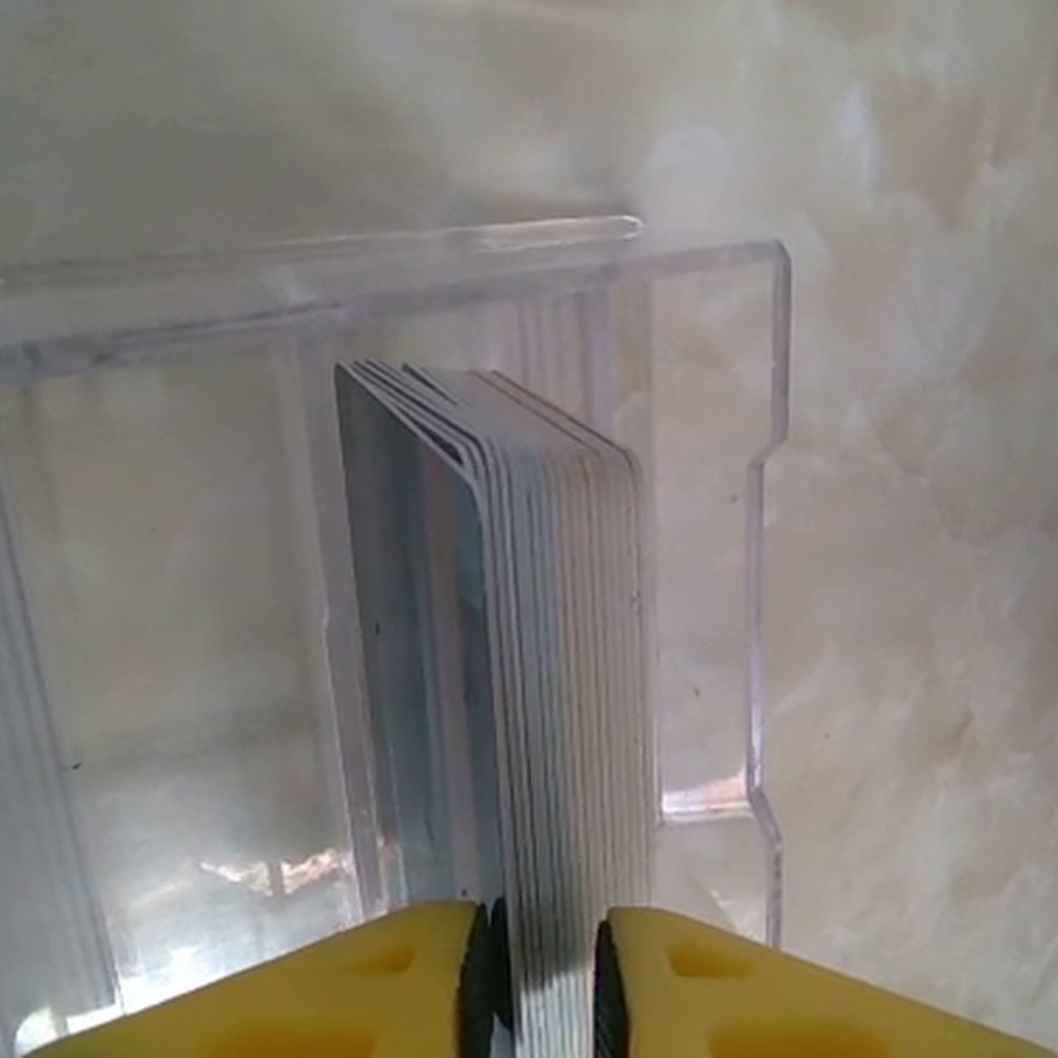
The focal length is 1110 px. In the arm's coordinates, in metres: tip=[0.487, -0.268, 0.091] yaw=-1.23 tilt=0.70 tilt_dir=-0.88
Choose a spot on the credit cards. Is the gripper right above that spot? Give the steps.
Credit cards: pixel (557, 601)
Where the gripper would land: (546, 956)
Error right in the image ≈ -0.001 m
Error up in the image ≈ 0.031 m
Image right, in the arm's axes = (cos(yaw), sin(yaw)) = (cos(-1.23), sin(-1.23)) = (0.334, -0.942)
Image up, in the arm's axes = (-sin(yaw), cos(yaw)) = (0.942, 0.334)
Move = error right * image right + error up * image up = -0.001 * (0.334, -0.942) + 0.031 * (0.942, 0.334) = (0.029, 0.011) m
New position = tip + move = (0.487, -0.268) + (0.029, 0.011) = (0.516, -0.257) m
Distance to move = sqrt(0.029^2 + 0.011^2) = 0.031 m
Lined up (within 0.02 m)? 0.031 >= 0.02, so no
